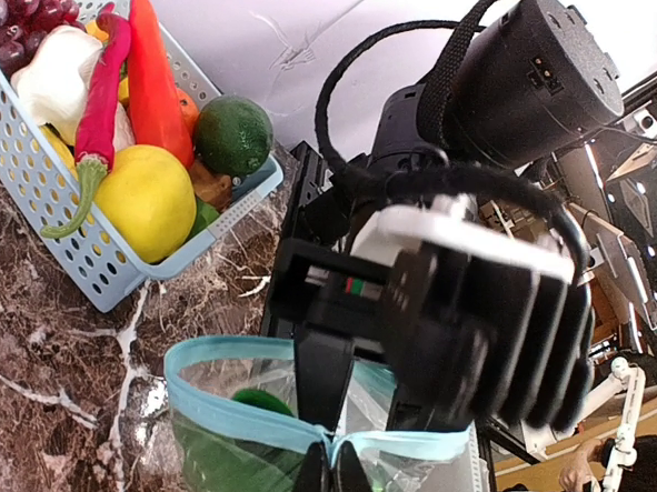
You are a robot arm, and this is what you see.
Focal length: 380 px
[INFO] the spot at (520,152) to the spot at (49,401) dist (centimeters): 27.7
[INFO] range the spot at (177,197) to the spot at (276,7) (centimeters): 45.7
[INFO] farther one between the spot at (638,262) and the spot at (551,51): spot at (638,262)
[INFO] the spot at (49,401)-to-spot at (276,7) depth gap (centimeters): 34.0
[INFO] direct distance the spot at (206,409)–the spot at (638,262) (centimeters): 60.8
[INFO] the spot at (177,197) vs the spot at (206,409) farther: spot at (177,197)
